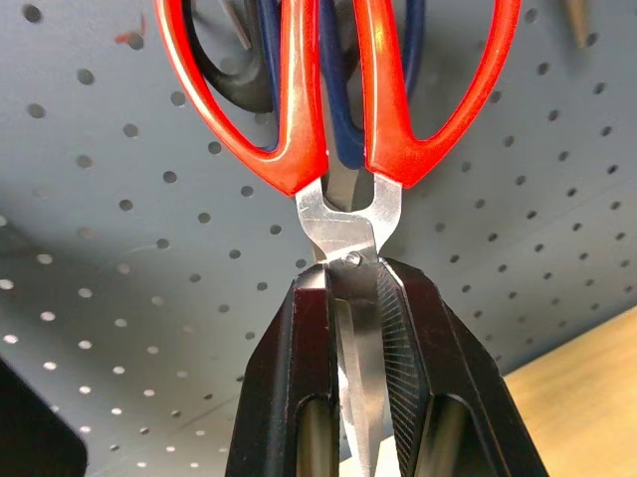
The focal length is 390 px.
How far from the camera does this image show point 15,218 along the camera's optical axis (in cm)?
19.0

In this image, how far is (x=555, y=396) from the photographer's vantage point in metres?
0.262

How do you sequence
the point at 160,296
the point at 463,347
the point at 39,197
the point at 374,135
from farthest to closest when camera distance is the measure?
1. the point at 160,296
2. the point at 39,197
3. the point at 374,135
4. the point at 463,347

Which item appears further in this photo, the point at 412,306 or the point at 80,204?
the point at 80,204

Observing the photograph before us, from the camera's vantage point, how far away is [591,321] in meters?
0.307

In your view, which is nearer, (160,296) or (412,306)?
(412,306)

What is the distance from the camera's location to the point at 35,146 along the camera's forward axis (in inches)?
6.91

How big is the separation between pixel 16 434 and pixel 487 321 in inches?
11.29

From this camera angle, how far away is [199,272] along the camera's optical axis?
0.731 feet

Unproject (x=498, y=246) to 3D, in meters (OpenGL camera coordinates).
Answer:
(0.118, -0.004, -0.254)

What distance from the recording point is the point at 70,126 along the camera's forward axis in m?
0.174

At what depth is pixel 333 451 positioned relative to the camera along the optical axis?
2.50 inches

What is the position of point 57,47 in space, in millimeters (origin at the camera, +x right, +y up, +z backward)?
(-107, 80, -159)

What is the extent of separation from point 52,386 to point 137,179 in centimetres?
16.1

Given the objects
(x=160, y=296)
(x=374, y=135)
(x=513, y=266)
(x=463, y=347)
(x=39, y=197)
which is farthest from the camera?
(x=513, y=266)

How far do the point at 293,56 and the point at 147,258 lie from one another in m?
0.165

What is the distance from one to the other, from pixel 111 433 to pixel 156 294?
0.453 ft

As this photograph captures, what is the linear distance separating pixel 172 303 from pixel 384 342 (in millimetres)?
173

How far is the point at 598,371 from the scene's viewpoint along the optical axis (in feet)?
0.853

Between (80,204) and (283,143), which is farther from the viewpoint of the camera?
(80,204)

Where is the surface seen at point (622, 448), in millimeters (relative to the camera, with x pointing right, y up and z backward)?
(178, -123, -226)

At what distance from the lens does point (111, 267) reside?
212mm

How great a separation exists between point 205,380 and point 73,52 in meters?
0.209
